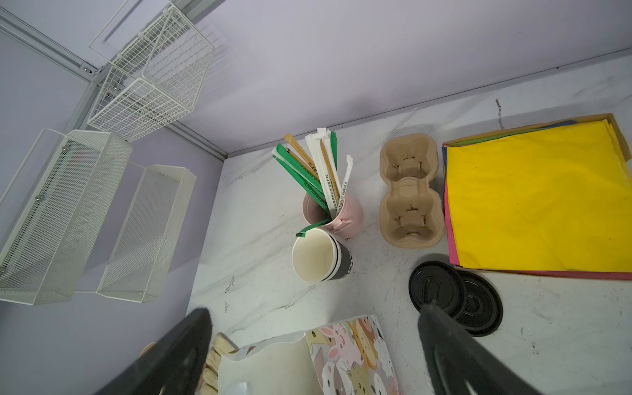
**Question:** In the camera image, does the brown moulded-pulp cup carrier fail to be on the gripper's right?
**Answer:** no

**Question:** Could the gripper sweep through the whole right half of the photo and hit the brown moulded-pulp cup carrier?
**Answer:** yes

